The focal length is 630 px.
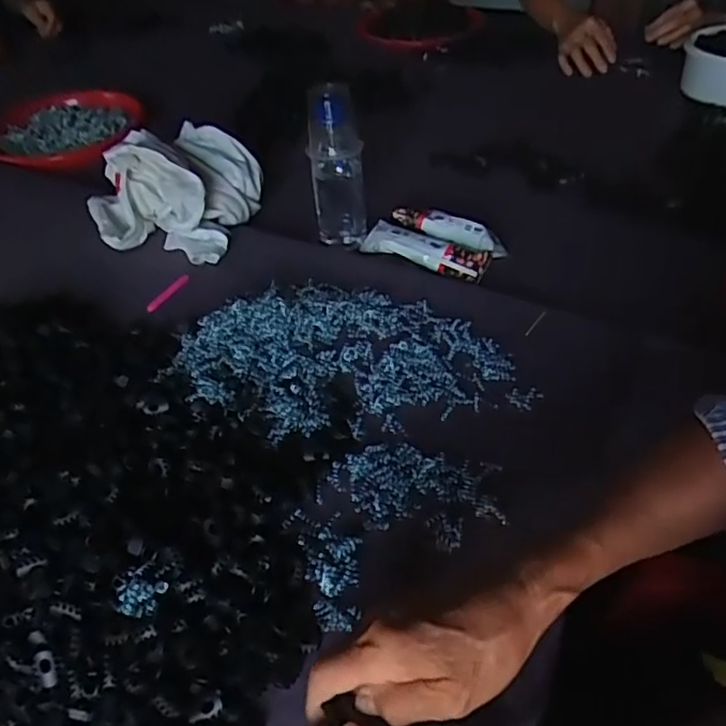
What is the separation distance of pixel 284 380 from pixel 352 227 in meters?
0.30

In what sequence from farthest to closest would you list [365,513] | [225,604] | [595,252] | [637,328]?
[595,252] → [637,328] → [365,513] → [225,604]

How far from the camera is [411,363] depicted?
593mm

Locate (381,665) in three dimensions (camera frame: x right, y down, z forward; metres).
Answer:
(0.009, 0.146, 0.303)

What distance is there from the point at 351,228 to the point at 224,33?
0.84 metres

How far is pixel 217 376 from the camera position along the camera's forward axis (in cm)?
57.8

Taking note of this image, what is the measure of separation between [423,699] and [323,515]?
0.20m

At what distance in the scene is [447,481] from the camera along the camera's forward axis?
49.9cm

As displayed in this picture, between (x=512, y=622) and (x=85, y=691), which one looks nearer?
(x=512, y=622)

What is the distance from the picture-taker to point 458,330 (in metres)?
0.62

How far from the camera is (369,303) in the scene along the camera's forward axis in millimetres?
656

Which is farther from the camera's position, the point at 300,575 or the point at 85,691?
the point at 300,575

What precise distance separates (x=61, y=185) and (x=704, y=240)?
837mm

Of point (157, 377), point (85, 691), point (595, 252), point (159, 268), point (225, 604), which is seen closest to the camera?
point (85, 691)

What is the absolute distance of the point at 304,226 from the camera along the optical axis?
2.580 feet

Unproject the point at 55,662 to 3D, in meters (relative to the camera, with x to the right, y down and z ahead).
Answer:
(-0.184, 0.178, 0.374)

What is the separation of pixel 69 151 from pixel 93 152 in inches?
1.65

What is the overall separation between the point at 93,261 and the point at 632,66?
0.95 meters

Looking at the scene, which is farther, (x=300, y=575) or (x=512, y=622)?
(x=300, y=575)

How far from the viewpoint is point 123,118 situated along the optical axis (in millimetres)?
1057

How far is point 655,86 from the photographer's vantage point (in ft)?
3.50

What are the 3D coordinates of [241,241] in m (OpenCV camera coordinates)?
(-0.147, -0.147, 0.758)

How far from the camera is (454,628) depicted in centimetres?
30.3
